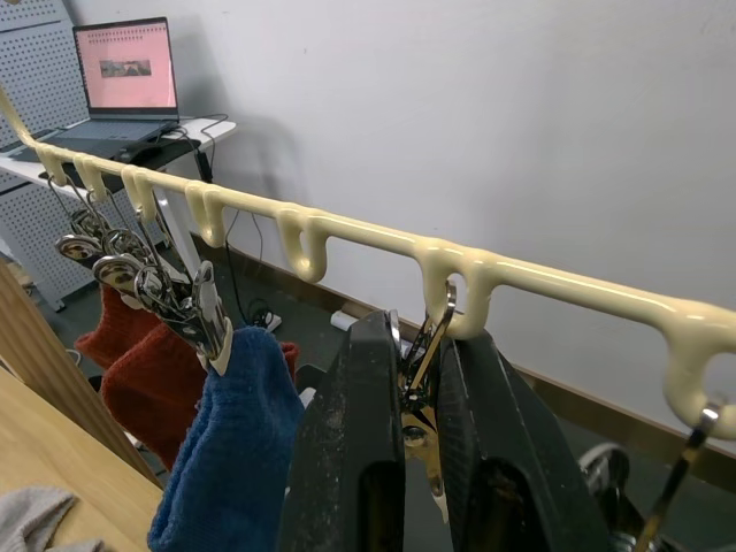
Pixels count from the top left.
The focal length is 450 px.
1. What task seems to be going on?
Handling hanging clips, perhaps to hang up cloth items.
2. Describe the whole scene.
A cream rail with hooked loops runs across the view, with metal clips hanging from it and red and blue fabric items clipped at the left. Black gripper jaws reach up to a clip near the middle. Behind are a plain pale wall, a dark floor and an open laptop with a pink screen on a white desk.
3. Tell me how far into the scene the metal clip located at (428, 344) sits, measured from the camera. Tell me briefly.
Close to 0.086 meters.
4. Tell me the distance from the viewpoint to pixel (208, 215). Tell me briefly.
Somewhere near 0.126 meters.
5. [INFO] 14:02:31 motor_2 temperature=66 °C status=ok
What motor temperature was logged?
66 °C
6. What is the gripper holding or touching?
The black gripper jaws are around a metal clip that hangs from the cream rail.
